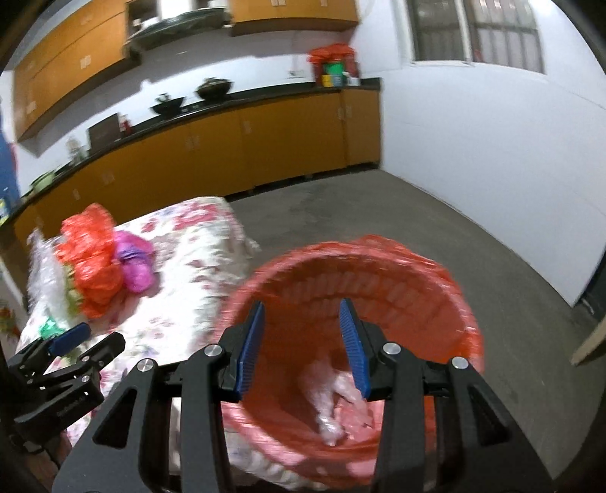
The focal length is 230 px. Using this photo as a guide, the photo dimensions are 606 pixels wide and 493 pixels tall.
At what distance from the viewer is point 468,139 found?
1.021 m

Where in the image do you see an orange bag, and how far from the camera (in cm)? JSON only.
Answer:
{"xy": [447, 288], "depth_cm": 24.0}

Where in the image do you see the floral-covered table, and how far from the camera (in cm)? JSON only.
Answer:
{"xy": [189, 265], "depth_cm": 32.9}

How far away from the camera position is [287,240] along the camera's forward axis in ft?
4.190

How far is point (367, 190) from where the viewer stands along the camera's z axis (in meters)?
1.671

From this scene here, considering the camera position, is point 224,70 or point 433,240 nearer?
point 433,240

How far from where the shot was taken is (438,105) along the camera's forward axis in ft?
3.690

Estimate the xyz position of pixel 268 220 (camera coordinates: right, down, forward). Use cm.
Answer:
(-22.0, -16.8, 147.9)

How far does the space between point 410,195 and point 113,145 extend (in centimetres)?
226.8

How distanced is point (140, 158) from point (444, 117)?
7.000 ft

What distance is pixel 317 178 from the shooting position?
6.482ft

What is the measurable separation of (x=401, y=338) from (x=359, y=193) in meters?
1.439

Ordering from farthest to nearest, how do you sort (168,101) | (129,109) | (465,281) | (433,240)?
1. (129,109)
2. (168,101)
3. (433,240)
4. (465,281)

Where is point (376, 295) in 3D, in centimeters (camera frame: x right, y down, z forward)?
(11.1, 7.4, 33.4)

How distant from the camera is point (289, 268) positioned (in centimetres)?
31.1

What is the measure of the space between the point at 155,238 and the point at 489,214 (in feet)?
5.097

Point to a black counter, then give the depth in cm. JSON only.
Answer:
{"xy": [247, 98], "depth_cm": 140.0}

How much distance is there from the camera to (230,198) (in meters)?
1.828

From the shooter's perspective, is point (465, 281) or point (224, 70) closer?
point (465, 281)

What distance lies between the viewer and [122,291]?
297 mm

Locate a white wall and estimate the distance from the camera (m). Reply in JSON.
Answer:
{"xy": [473, 151], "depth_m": 1.016}
